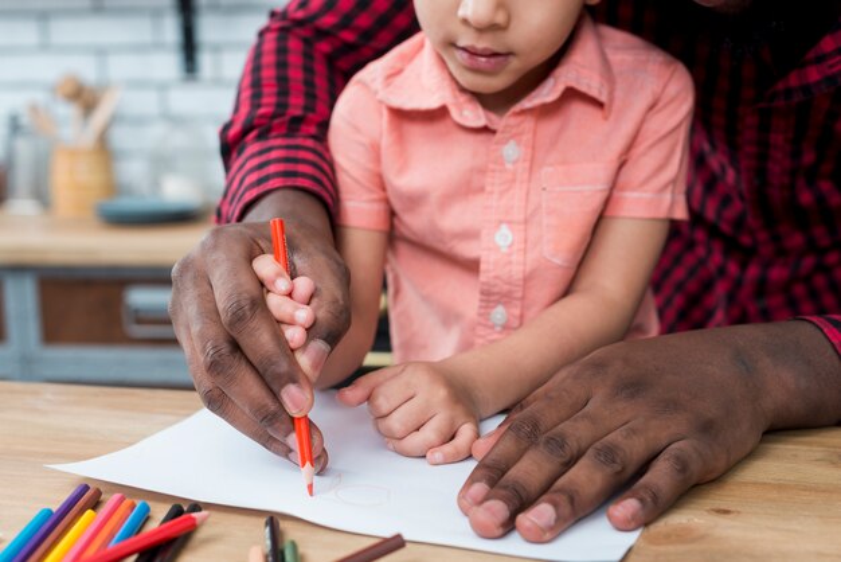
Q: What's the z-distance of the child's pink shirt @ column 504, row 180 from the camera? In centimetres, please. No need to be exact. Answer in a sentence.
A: The child's pink shirt @ column 504, row 180 sits 117 centimetres from the camera.
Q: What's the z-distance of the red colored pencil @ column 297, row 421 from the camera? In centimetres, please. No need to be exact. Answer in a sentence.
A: The red colored pencil @ column 297, row 421 sits 90 centimetres from the camera.
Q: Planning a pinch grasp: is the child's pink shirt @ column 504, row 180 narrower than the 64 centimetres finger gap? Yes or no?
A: yes
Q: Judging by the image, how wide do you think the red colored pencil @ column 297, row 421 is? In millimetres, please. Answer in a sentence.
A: The real-world width of the red colored pencil @ column 297, row 421 is close to 7 millimetres.
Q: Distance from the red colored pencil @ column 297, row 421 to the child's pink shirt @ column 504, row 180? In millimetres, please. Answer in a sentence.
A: The real-world distance between the child's pink shirt @ column 504, row 180 and the red colored pencil @ column 297, row 421 is approximately 347 millimetres.
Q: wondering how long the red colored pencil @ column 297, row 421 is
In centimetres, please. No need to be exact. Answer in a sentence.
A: In the real world, the longest dimension of the red colored pencil @ column 297, row 421 is about 17 centimetres.
